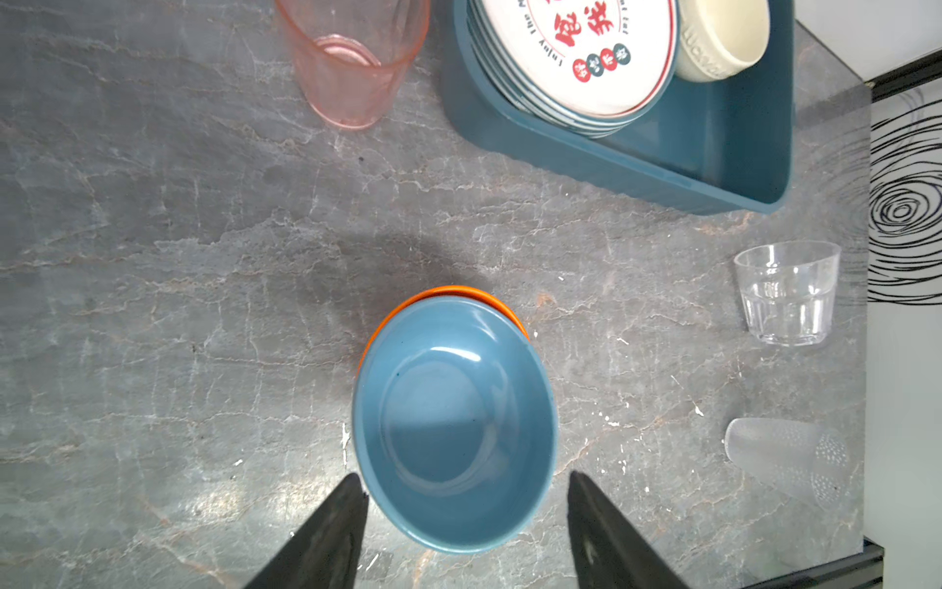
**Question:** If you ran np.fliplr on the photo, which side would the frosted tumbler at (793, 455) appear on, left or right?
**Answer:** Left.

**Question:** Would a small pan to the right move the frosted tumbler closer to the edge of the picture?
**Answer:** No.

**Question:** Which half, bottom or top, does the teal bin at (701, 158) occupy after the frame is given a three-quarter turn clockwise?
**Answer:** Top.

